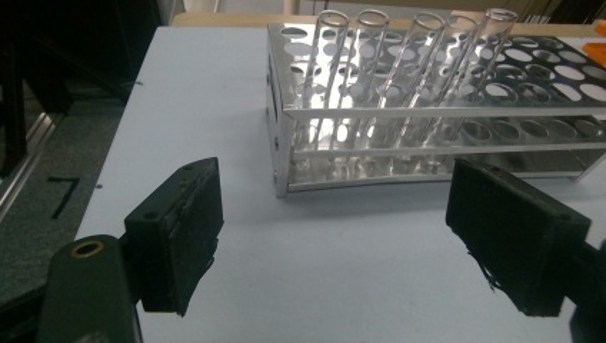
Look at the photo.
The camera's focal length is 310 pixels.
> If I drew a straight line from the spot at [202, 223] to the metal rack at [430, 120], how long would it be?
15.1 cm
> Let me know the depth of the metal rack at [430, 120].
18.2 cm
> Is the spot at [297, 99] located more distant from the camera compared to the spot at [40, 172]? (Y/N)
N
> Which is farther out, the spot at [422, 235] or the spot at [202, 223]?
The spot at [422, 235]
